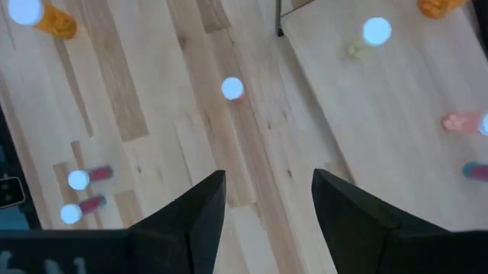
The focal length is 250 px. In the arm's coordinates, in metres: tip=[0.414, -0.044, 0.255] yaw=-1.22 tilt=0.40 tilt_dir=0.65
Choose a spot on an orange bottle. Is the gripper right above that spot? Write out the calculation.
Orange bottle: at (34, 14)
Spot straight below the gripper: (275, 154)
Gap right in the image ~ -0.313 m
Gap up in the image ~ 0.186 m
Image right, in the arm's axes = (cos(yaw), sin(yaw)) = (cos(-1.22), sin(-1.22)) = (0.344, -0.939)
Image up, in the arm's axes = (-sin(yaw), cos(yaw)) = (0.939, 0.344)
Move = gap right * image right + gap up * image up = -0.313 * (0.344, -0.939) + 0.186 * (0.939, 0.344) = (0.067, 0.358) m
New position = tip + move = (0.414, -0.044) + (0.067, 0.358) = (0.481, 0.314) m
Length of the move = sqrt(0.067**2 + 0.358**2) = 0.364 m
Lined up (within 0.02 m)? 0.364 >= 0.02, so no
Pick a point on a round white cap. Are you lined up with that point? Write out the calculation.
Round white cap: at (377, 27)
Spot straight below the gripper: (275, 154)
Gap right in the image ~ 0.102 m
Gap up in the image ~ 0.132 m
Image right, in the arm's axes = (cos(yaw), sin(yaw)) = (cos(-1.22), sin(-1.22)) = (0.344, -0.939)
Image up, in the arm's axes = (-sin(yaw), cos(yaw)) = (0.939, 0.344)
Move = gap right * image right + gap up * image up = 0.102 * (0.344, -0.939) + 0.132 * (0.939, 0.344) = (0.159, -0.050) m
New position = tip + move = (0.414, -0.044) + (0.159, -0.050) = (0.573, -0.094) m
Length of the move = sqrt(0.159**2 + (-0.050)**2) = 0.167 m
Lined up (within 0.02 m)? 0.167 >= 0.02, so no
